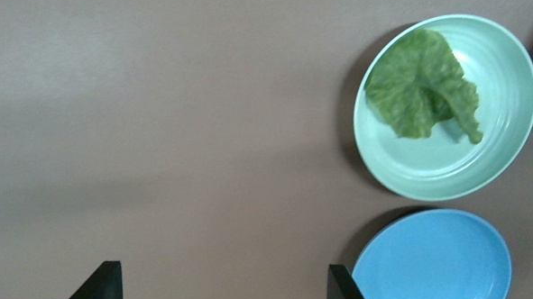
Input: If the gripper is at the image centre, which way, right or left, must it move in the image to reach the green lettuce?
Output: Right
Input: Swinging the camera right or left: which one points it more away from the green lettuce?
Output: Left
